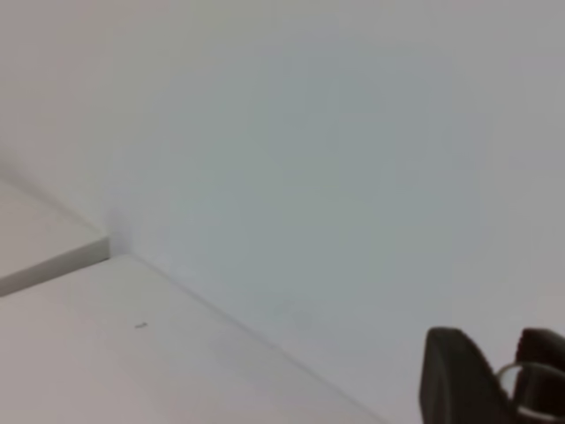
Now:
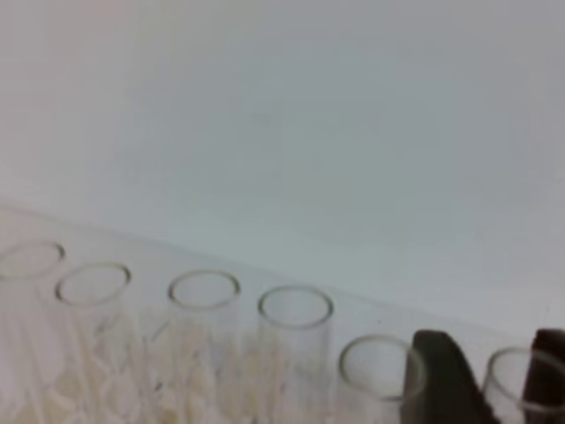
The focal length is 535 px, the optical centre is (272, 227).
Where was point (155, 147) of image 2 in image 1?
[318, 301]
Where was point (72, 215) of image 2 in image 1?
[246, 326]
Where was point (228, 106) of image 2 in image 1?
[380, 293]
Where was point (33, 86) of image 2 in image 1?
[237, 230]
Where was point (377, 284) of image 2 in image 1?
out of view
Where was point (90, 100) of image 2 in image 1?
[275, 253]
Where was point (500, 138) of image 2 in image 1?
out of view
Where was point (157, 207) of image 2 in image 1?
[311, 343]
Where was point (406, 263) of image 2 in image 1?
out of view
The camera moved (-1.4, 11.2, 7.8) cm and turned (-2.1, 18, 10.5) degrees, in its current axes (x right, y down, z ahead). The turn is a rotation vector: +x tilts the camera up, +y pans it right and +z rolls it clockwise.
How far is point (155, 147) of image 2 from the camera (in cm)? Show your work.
Match in image 1: (318, 301)
Lens distortion: small
Corrected for the turn = (318, 301) rotated by (2.1, -18, -10.5) degrees = (160, 288)
Shift in y = 288 − 147 = 141 px
Pixels from centre = 288 − 227 = 61 px
Depth = (focal length × move down − pixels from centre × move ahead) / shift = (535 × 11.2 − 61 × 7.8) / 141 = (5992 − 475.8) / 141 = 5516.2 / 141 = 39.1 cm
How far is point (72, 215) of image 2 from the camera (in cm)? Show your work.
Match in image 1: (246, 326)
Lens distortion: small
Corrected for the turn = (246, 326) rotated by (2.1, -18, -10.5) degrees = (89, 331)
Shift in y = 331 − 215 = 116 px
Pixels from centre = 331 − 227 = 104 px
Depth = (focal length × move down − pixels from centre × move ahead) / shift = (535 × 11.2 − 104 × 7.8) / 116 = (5992 − 811.2) / 116 = 5180.8 / 116 = 44.7 cm
